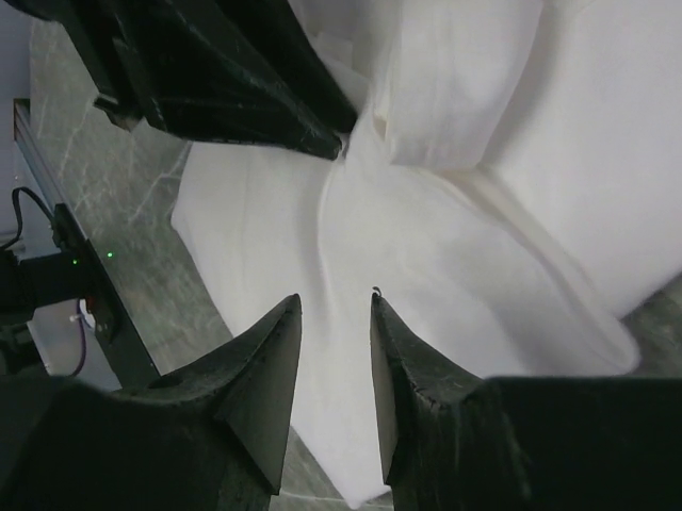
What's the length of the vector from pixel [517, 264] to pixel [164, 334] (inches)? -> 14.9 inches.
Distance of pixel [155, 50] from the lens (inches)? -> 6.3 inches.
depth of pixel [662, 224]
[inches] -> 5.3 inches.
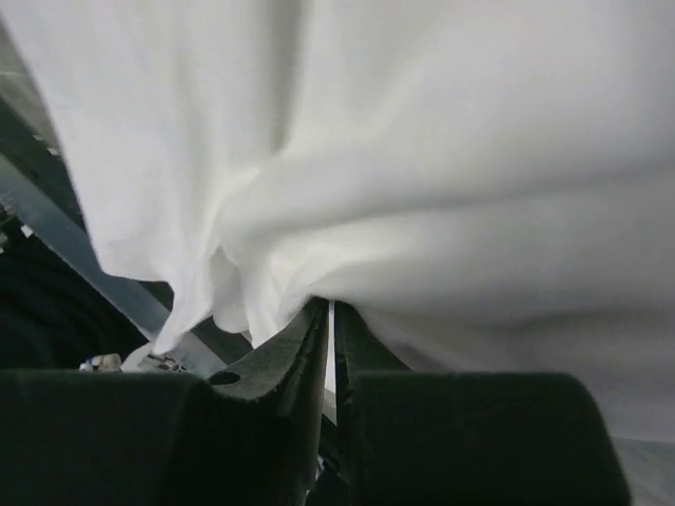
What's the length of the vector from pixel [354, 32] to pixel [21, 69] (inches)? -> 7.2 inches.
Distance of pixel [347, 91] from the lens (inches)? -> 3.8 inches.
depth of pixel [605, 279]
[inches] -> 3.3 inches.
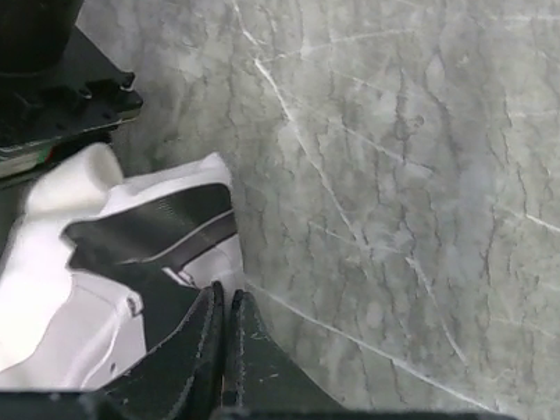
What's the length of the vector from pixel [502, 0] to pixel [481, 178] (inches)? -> 3.1 inches.
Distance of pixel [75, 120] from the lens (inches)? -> 6.8 inches.
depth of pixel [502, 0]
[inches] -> 9.4 inches.
